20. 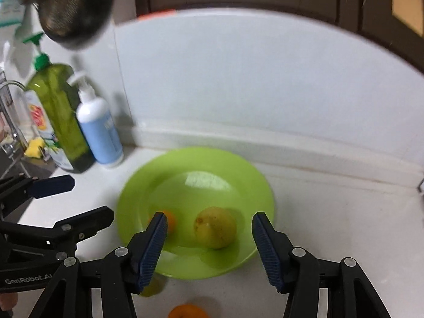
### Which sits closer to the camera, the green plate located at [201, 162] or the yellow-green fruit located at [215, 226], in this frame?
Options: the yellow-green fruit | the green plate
the yellow-green fruit

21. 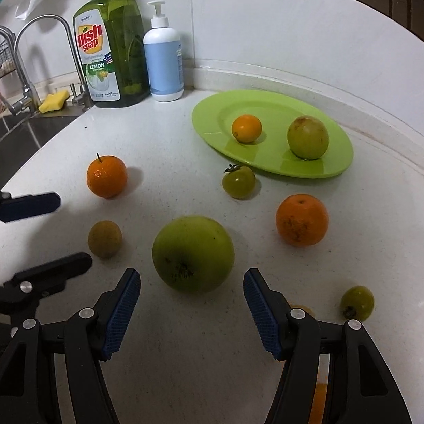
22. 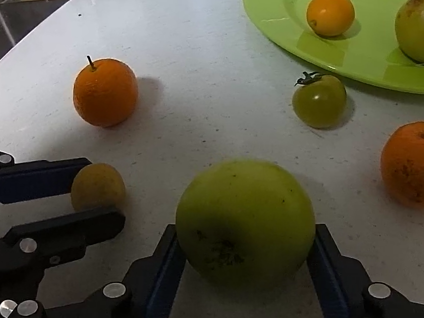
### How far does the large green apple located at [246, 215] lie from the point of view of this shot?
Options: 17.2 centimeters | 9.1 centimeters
9.1 centimeters

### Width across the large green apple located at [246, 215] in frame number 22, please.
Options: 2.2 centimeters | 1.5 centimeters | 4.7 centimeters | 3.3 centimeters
4.7 centimeters

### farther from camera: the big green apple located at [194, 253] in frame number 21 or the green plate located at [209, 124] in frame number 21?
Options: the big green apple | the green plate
the green plate

